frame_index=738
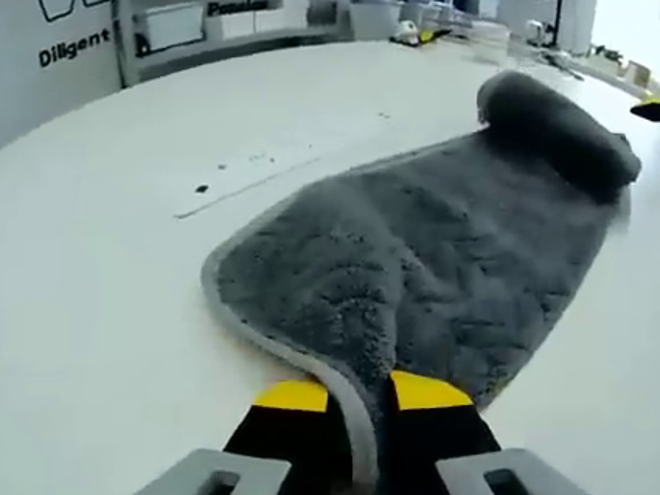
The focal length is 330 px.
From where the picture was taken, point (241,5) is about 2025 millimeters away.
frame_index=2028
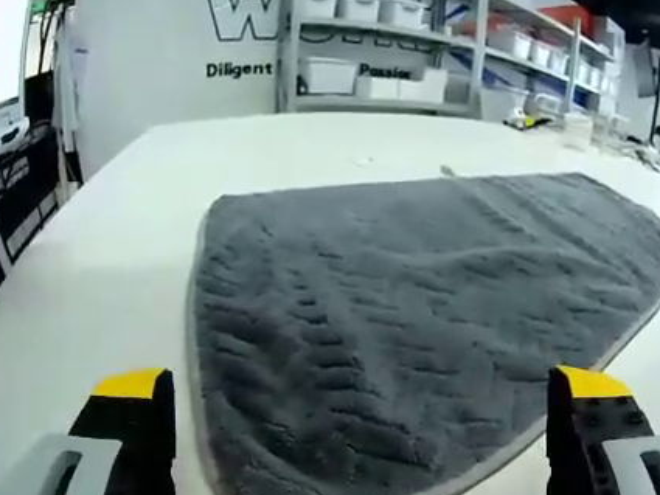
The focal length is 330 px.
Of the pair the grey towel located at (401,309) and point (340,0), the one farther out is point (340,0).
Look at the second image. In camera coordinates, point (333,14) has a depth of 1968 millimeters.
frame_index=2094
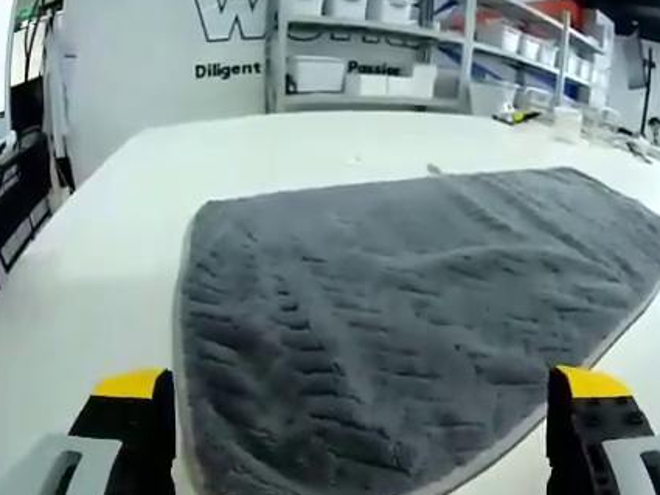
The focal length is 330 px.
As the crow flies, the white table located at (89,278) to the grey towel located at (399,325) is 263 millimeters.
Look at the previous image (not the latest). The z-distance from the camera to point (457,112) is 2467 millimeters.
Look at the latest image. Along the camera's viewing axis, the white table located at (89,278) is 236 millimeters out.
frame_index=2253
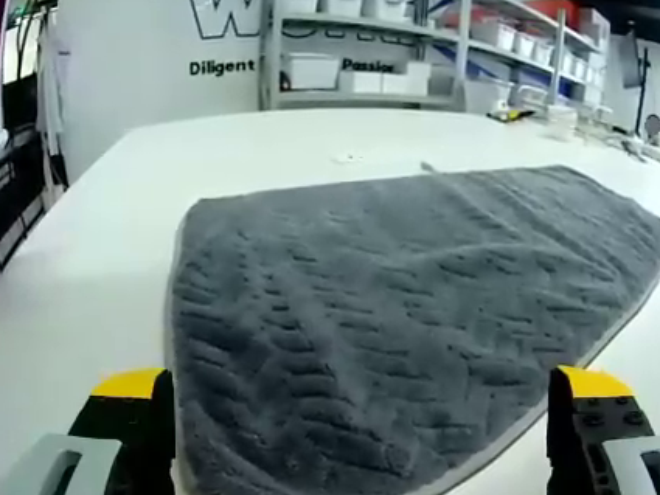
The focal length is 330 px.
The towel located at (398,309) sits 215 millimeters from the camera.
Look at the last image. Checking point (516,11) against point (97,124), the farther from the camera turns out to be point (516,11).
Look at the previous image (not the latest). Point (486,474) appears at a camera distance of 114 millimeters.
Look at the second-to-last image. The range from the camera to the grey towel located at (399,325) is 203 millimeters.
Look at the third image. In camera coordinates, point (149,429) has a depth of 71 millimeters.
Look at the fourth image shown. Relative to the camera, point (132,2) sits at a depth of 1613 millimeters.
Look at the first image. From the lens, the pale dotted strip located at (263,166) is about 273 millimeters away.
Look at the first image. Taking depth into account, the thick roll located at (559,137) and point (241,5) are 2700 millimeters apart.
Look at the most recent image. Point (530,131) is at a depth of 1031 millimeters.
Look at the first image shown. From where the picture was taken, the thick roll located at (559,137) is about 252 millimeters away.
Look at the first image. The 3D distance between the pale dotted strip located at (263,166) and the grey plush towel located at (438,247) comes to 173 millimeters.
